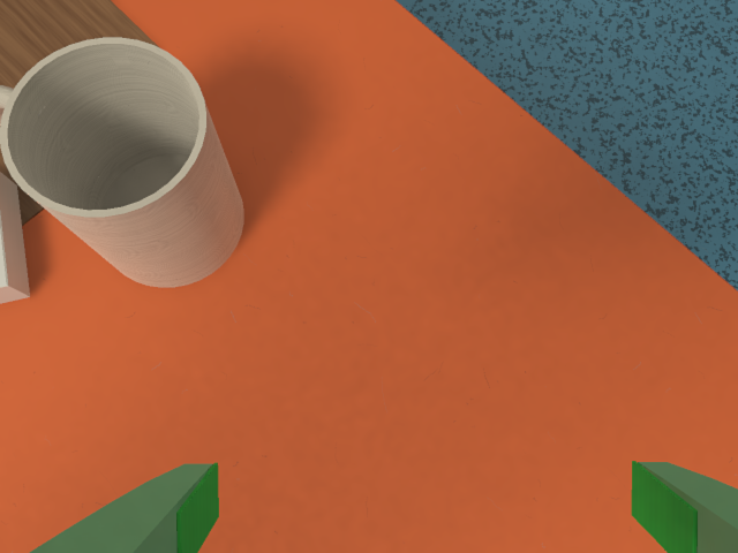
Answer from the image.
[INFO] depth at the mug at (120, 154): 34.0 centimetres
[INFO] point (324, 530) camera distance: 31.3 centimetres
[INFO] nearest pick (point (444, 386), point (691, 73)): Point (444, 386)
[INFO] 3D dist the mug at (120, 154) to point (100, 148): 1.7 centimetres
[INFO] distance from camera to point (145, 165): 35.7 centimetres
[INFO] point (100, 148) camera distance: 32.3 centimetres
